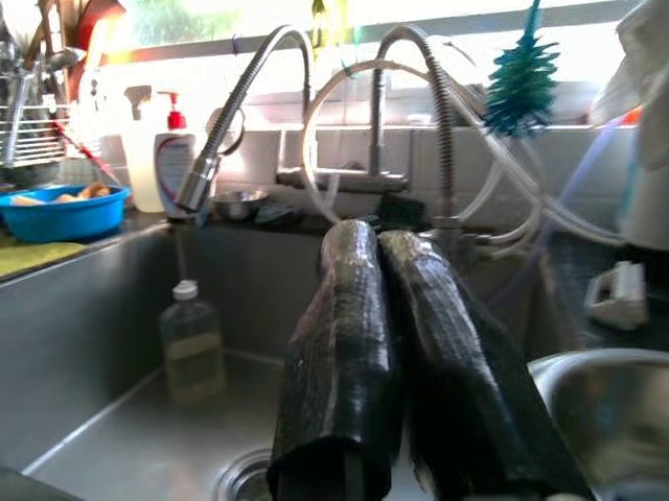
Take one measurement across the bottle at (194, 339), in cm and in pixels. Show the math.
Actual size ≈ 7.3 cm
Edges: (163, 344), (220, 336)
Size in the image = √((220 − 163)² + (344 − 336)²) = 58 px
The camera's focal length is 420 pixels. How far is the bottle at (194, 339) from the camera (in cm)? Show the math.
Distance from the camera = focal length × actual size ÷ size in the image = 420 × 7.3 ÷ 58 = 52.9 cm
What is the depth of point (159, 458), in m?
0.482
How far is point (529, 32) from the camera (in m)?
0.344
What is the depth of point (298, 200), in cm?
58.9
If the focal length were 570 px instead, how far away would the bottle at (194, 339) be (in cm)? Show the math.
Distance from the camera = focal length × actual size ÷ size in the image = 570 × 7.3 ÷ 58 = 71.7 cm
